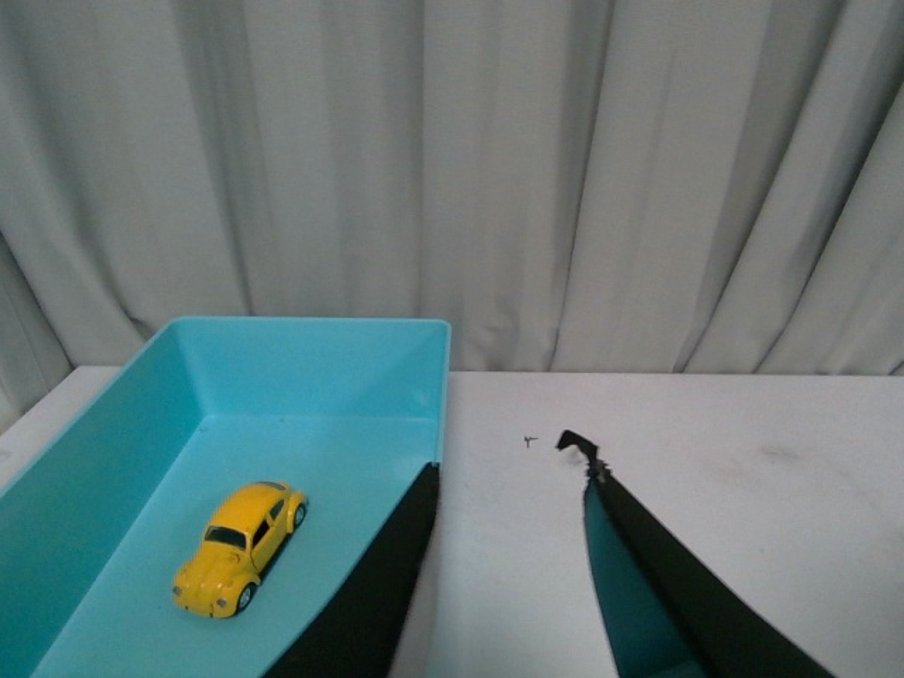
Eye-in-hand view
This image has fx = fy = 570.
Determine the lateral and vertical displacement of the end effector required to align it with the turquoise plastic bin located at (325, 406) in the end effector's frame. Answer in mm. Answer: Left by 124 mm, then down by 236 mm
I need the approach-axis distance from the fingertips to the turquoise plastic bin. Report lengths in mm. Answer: Approximately 344 mm
